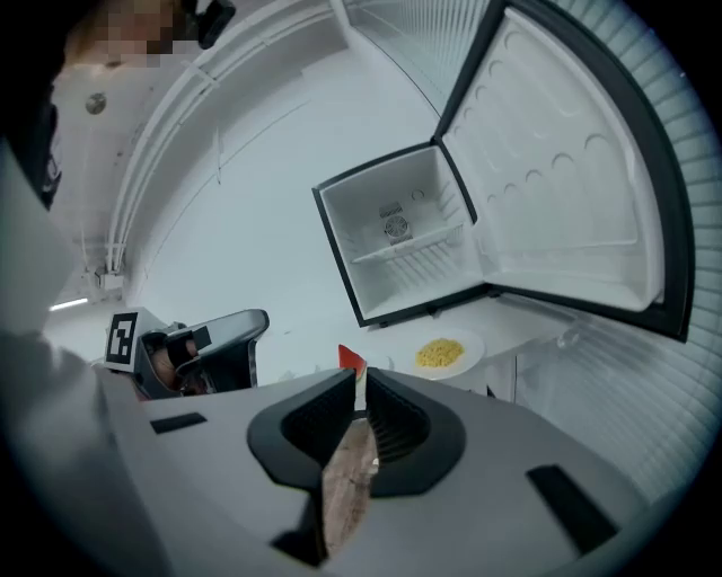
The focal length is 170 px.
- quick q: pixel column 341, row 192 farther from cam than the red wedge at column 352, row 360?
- yes
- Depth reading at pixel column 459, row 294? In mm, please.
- 433 millimeters
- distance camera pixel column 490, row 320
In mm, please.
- 317 millimeters
